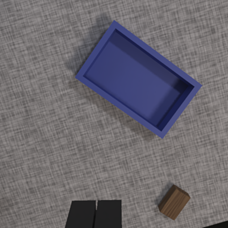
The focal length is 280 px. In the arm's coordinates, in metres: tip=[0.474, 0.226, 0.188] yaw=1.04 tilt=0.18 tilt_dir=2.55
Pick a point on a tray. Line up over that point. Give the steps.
Tray: at (138, 79)
Going straight down, the gripper lands at: (111, 113)
Gap right in the image ≈ 0.036 m
Gap up in the image ≈ 0.045 m
Image right, in the arm's axes = (cos(yaw), sin(yaw)) = (cos(1.04), sin(1.04)) = (0.506, 0.862)
Image up, in the arm's axes = (-sin(yaw), cos(yaw)) = (-0.862, 0.506)
Move = gap right * image right + gap up * image up = 0.036 * (0.506, 0.862) + 0.045 * (-0.862, 0.506) = (-0.021, 0.054) m
Goal = tip + move = (0.474, 0.226) + (-0.021, 0.054) = (0.453, 0.280) m
Length of the move = sqrt((-0.021)^2 + 0.054^2) = 0.058 m
Lined up before moving (within 0.02 m)? 0.058 >= 0.02, so no
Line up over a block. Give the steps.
Block: at (174, 202)
Going straight down, the gripper lands at: (111, 113)
Gap right in the image ≈ 0.083 m
Gap up in the image ≈ -0.122 m
Image right, in the arm's axes = (cos(yaw), sin(yaw)) = (cos(1.04), sin(1.04)) = (0.506, 0.862)
Image up, in the arm's axes = (-sin(yaw), cos(yaw)) = (-0.862, 0.506)
Move = gap right * image right + gap up * image up = 0.083 * (0.506, 0.862) + (-0.122) * (-0.862, 0.506) = (0.147, 0.010) m
Goal = tip + move = (0.474, 0.226) + (0.147, 0.010) = (0.621, 0.236) m
Length of the move = sqrt(0.147^2 + 0.010^2) = 0.147 m
Lined up before moving (within 0.02 m)? 0.147 >= 0.02, so no
